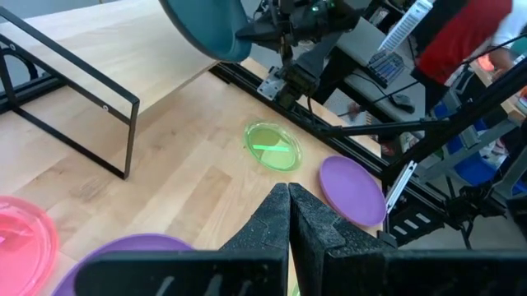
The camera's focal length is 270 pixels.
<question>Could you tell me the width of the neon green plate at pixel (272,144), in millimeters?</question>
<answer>155 millimeters, roughly.</answer>
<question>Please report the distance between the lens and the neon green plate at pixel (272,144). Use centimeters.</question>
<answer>I'd say 64.0 centimeters.</answer>
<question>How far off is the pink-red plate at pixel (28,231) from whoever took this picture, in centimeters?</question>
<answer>Estimated at 32.2 centimeters.</answer>
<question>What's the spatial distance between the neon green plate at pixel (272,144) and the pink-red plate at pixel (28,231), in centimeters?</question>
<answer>roughly 45.5 centimeters</answer>
